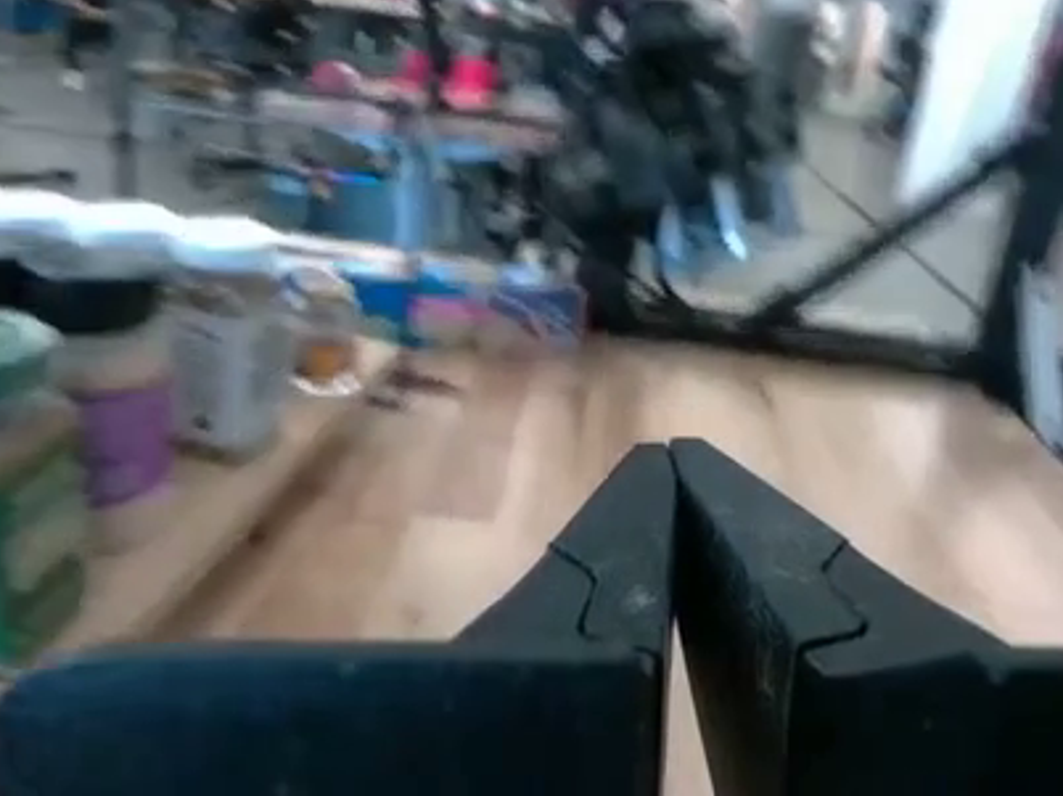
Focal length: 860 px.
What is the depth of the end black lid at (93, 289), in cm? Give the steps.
Physical span ≈ 3.0 cm
Endpoints: (93, 252), (93, 334)
Apparent span = 334 - 252 = 82 px
Depth = focal length * physical span / apparent span = 860 * 3.0 / 82 = 31.5 cm
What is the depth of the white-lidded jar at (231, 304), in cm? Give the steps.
Physical span ≈ 11.1 cm
Endpoints: (231, 218), (231, 456)
Apparent span = 456 - 218 = 238 px
Depth = focal length * physical span / apparent span = 860 * 11.1 / 238 = 40.1 cm
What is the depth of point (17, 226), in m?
0.330
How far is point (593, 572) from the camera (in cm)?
6.8
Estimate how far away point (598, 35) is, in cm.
58.9
